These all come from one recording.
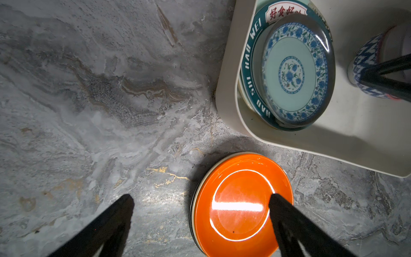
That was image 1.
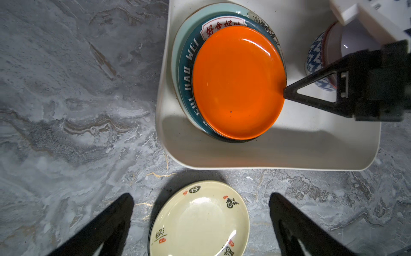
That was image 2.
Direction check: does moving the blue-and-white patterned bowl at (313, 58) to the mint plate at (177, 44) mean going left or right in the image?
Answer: left
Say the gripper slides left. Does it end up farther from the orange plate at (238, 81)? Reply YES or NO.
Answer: YES
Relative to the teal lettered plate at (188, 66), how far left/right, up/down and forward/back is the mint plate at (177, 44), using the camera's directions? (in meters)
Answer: 0.014 left, 0.026 up, 0.006 back
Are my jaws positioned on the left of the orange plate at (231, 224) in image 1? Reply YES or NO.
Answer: YES
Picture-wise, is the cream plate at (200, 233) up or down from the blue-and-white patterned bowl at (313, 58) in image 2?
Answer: down
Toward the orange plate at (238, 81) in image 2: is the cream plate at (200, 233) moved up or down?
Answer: up
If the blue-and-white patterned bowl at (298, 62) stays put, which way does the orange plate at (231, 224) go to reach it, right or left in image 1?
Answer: right
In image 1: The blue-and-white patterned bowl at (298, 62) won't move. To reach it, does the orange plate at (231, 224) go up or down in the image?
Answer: up
